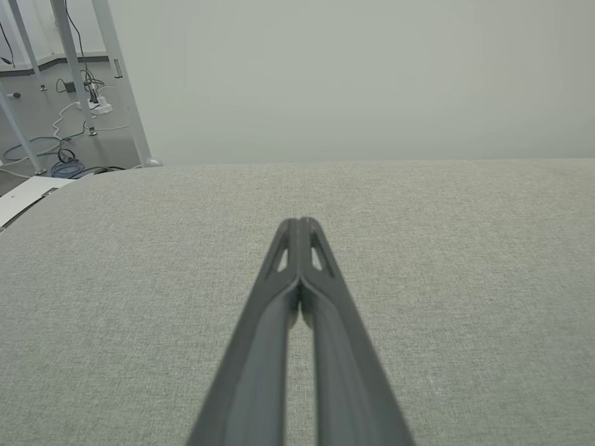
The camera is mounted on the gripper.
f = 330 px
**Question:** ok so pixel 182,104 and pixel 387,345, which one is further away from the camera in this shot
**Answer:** Pixel 182,104

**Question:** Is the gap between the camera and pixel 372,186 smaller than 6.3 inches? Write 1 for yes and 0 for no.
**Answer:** 0

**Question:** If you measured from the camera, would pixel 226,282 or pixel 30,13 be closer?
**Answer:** Pixel 226,282

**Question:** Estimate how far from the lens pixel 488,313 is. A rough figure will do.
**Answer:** 10 inches

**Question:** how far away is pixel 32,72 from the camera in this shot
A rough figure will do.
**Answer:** 93 inches

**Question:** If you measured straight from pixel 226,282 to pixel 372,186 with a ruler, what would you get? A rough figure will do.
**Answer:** 8 inches

